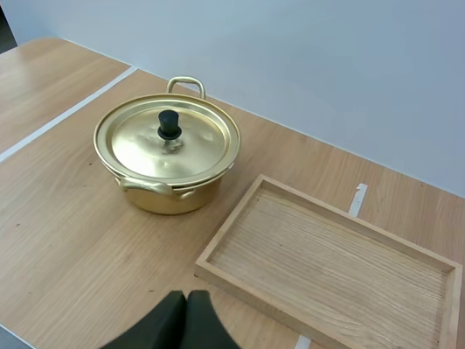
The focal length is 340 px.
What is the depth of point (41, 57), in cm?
61.3
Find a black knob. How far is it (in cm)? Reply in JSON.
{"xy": [170, 122], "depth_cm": 37.7}
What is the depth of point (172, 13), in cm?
51.2
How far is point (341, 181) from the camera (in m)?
0.485
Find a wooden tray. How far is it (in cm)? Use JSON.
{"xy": [329, 263], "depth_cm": 38.5}
